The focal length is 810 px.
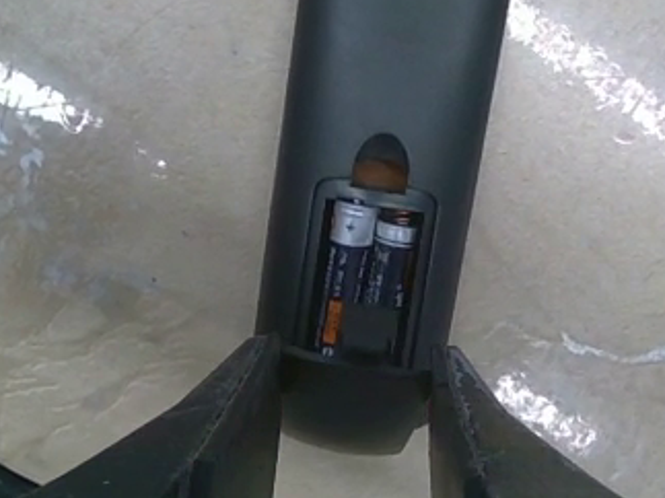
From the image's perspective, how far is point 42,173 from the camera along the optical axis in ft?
0.647

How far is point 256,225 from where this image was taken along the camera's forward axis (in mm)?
199

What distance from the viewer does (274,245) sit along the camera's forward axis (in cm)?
18.5

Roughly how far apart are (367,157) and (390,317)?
3.7 cm

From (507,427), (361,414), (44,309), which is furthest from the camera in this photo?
(44,309)

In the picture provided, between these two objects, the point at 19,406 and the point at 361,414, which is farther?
the point at 19,406

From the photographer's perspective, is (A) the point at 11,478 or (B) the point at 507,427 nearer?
(B) the point at 507,427

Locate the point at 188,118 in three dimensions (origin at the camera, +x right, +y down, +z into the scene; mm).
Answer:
(-34, -31, 194)

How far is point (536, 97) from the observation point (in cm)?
19.1

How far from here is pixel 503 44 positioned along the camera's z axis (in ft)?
0.618

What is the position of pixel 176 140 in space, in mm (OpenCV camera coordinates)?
(-37, -26, 195)

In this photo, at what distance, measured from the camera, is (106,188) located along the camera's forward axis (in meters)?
0.198

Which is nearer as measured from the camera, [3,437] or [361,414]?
[361,414]

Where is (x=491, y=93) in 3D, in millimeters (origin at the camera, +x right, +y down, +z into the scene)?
(36, -36, 181)

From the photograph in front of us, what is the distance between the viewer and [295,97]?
0.179 meters

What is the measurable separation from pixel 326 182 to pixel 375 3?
40 millimetres

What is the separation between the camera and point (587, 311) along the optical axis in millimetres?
202

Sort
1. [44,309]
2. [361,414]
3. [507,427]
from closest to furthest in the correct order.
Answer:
[507,427] → [361,414] → [44,309]

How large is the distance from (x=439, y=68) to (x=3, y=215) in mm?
110

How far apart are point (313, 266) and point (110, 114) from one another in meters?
0.062

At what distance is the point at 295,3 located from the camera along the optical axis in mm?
188

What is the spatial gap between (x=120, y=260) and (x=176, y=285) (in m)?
0.015
